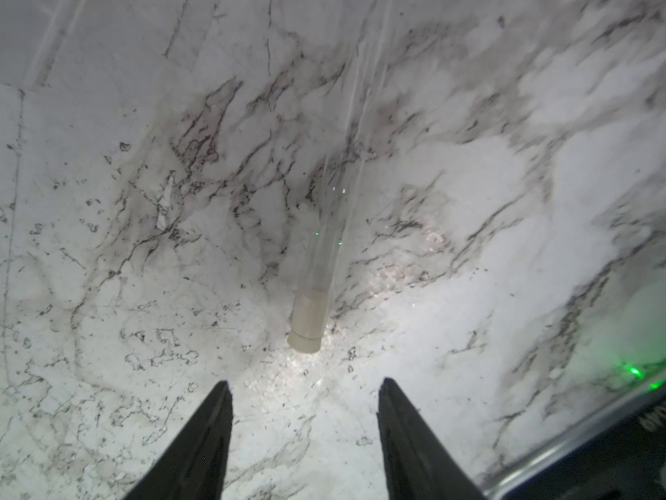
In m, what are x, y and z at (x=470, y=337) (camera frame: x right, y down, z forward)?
(0.062, 0.037, 0.137)

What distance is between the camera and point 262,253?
0.122m

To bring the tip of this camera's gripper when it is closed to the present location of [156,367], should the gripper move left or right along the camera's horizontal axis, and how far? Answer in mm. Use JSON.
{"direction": "left", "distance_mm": 76}

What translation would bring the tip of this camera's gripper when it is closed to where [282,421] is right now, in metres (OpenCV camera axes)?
(-0.014, 0.034, 0.048)

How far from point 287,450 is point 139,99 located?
170mm

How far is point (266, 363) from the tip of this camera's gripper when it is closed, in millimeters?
44

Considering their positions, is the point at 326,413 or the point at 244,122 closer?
the point at 244,122

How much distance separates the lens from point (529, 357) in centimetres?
14.1

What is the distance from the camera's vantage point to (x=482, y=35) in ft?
0.353

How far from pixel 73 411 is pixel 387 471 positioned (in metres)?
0.161

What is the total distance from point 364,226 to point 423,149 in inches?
1.44

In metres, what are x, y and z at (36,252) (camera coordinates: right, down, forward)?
(-0.138, 0.001, 0.115)

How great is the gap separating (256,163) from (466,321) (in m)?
0.114

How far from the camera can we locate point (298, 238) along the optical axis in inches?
4.76

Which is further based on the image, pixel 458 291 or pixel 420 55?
pixel 458 291

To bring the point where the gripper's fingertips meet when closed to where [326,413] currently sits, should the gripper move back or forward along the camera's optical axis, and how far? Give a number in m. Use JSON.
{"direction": "forward", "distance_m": 0.048}

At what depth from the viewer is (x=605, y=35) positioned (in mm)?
111

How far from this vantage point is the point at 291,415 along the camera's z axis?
14.2cm

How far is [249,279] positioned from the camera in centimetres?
12.4

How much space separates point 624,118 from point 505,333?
0.090 meters

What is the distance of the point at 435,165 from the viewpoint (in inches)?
4.63

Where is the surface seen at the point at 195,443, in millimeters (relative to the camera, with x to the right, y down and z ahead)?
(-34, 44, 66)

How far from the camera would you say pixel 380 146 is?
0.375ft

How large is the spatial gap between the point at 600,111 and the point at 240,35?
0.140m
